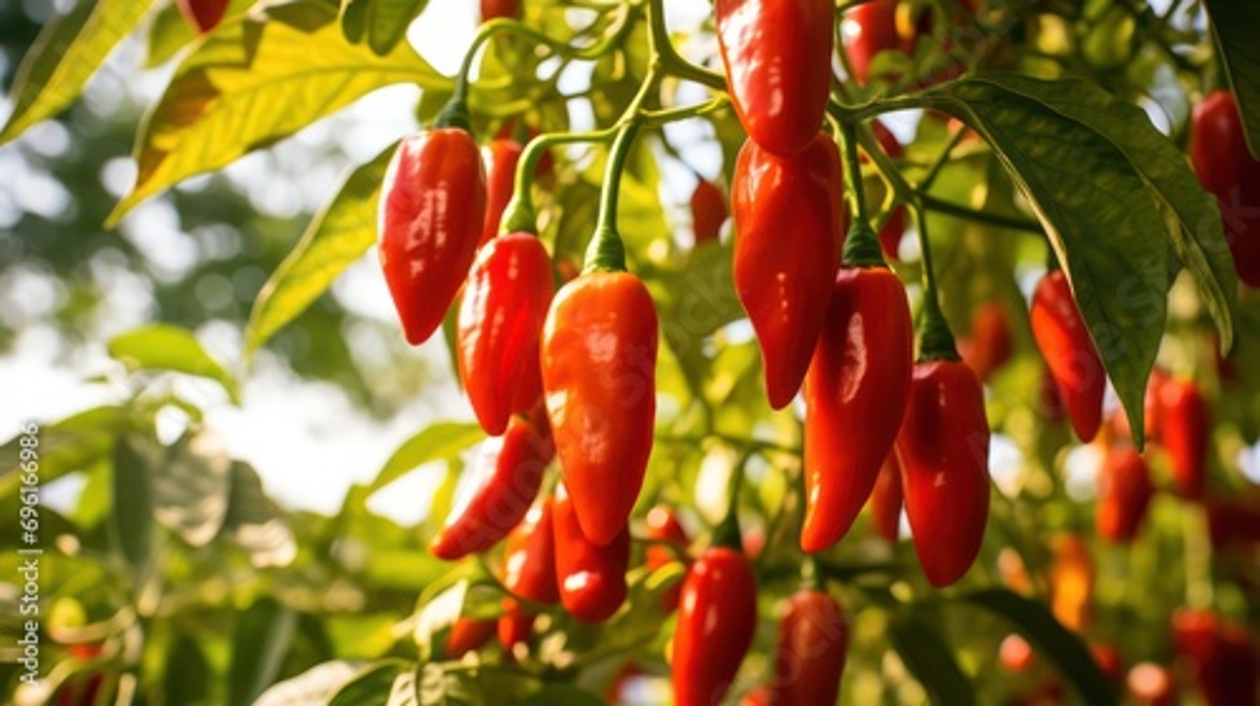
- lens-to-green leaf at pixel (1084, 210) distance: 0.49 m
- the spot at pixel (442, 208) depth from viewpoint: 0.54 m
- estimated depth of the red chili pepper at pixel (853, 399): 0.51 m
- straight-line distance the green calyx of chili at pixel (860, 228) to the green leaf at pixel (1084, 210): 0.06 m
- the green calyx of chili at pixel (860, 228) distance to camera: 0.53 m
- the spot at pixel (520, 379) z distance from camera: 0.54 m
